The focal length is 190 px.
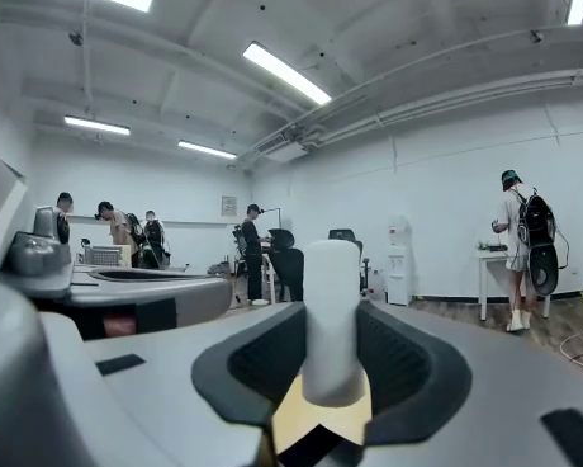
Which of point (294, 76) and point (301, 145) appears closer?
point (294, 76)

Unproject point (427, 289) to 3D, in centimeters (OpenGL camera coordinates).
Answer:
(192.7, -88.1, -232.5)

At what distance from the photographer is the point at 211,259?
5220mm

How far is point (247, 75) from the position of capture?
248.9cm

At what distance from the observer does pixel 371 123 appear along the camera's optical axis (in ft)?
8.017

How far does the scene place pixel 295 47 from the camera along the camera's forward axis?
2003mm

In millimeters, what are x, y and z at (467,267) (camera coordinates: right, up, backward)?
(2289, -525, -1908)

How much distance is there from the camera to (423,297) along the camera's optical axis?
2.360m

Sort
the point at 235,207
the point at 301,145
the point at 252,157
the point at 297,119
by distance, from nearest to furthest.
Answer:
the point at 297,119 → the point at 301,145 → the point at 252,157 → the point at 235,207

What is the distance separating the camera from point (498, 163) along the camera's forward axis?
1.496 metres

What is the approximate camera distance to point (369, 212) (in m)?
2.997

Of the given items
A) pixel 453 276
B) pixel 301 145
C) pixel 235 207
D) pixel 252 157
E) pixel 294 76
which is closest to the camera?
pixel 294 76

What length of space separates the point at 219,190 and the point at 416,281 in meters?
5.118

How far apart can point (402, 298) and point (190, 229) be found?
4916 millimetres

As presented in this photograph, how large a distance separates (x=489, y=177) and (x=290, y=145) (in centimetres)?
342.5

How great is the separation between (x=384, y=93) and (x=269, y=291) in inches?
160.39

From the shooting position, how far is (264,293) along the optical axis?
3437 millimetres

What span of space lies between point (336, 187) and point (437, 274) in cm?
231.4

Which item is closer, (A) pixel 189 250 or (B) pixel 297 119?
(B) pixel 297 119

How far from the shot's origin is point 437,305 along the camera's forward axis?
2103mm

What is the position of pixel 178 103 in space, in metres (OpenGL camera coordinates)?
(-2.187, 2.264, -2.927)

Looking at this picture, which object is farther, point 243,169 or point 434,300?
point 243,169

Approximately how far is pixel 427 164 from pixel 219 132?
4.192 meters
